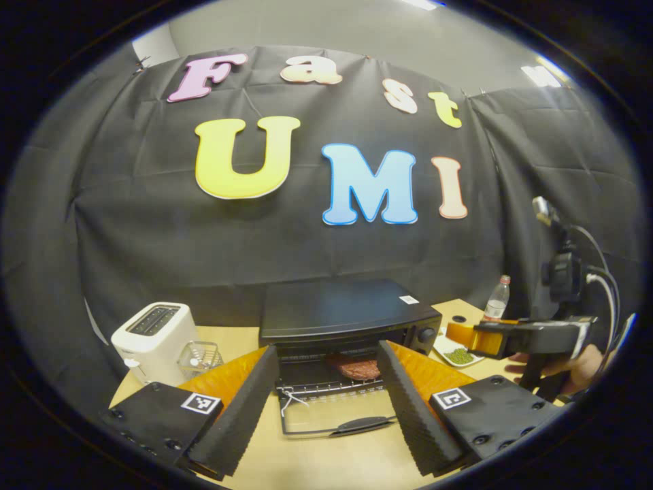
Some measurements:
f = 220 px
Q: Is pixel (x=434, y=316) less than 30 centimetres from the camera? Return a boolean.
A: False
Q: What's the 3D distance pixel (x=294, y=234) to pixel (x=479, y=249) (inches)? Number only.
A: 34.6
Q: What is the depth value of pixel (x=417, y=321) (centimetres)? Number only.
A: 36.1
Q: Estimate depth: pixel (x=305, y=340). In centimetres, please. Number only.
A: 31.8
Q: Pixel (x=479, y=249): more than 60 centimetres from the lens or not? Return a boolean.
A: True
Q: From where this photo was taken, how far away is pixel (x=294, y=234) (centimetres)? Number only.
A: 66.1
